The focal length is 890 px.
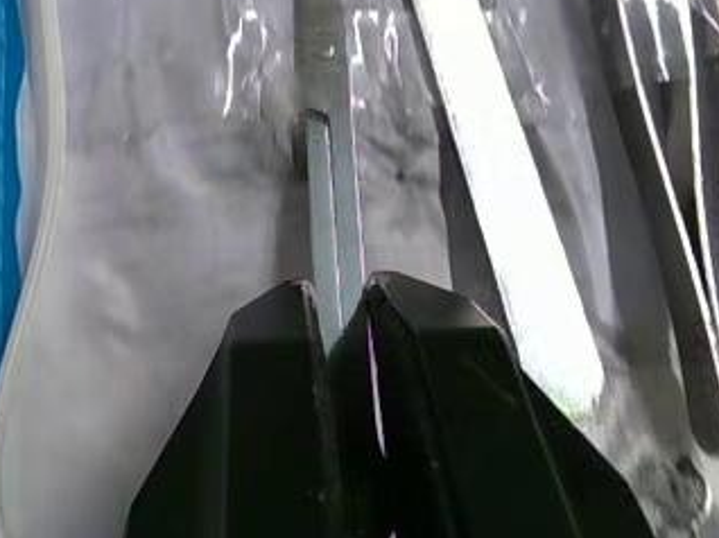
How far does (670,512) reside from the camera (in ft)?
0.400

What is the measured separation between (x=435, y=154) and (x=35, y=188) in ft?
0.192

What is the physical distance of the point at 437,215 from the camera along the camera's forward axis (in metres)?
0.130

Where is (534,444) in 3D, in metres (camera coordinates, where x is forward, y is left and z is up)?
(0.070, -0.013, -0.013)

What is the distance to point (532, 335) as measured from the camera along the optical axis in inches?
4.89

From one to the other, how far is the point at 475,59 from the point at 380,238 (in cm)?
3.1

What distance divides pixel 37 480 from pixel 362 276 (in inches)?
2.04

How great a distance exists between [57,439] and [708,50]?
0.356ft

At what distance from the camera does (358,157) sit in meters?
0.129

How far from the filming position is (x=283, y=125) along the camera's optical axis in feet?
0.429

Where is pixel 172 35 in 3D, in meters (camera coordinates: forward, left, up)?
(0.136, 0.029, 0.037)

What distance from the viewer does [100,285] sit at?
0.128 meters

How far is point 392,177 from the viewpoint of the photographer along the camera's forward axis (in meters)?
0.132

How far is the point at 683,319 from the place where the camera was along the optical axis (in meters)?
0.126

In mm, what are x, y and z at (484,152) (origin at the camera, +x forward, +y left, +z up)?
(130, -18, 17)

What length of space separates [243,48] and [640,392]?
0.077 m

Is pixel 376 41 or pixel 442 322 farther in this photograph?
pixel 376 41

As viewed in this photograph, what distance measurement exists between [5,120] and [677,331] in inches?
3.92

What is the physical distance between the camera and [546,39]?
0.459 ft
